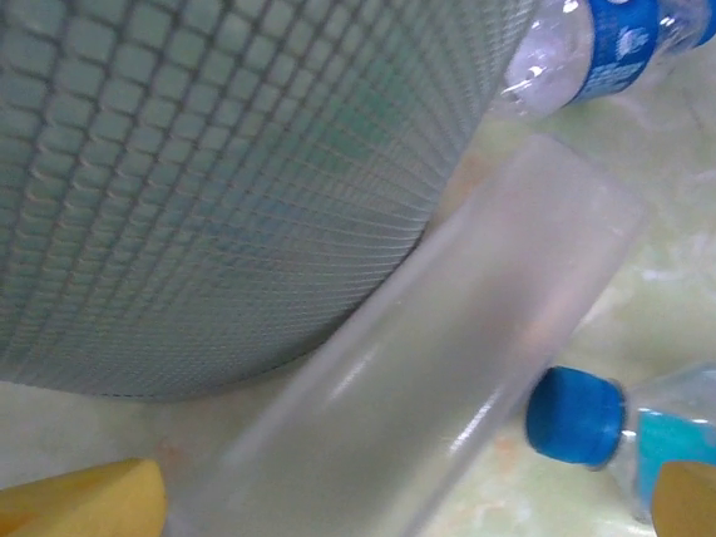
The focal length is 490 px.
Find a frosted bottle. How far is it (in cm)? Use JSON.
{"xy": [414, 414], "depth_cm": 13.5}
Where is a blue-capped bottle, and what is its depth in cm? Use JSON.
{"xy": [715, 433], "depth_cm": 19.6}
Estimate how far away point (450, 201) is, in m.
0.222
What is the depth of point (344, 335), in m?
0.147
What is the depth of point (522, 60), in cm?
19.3
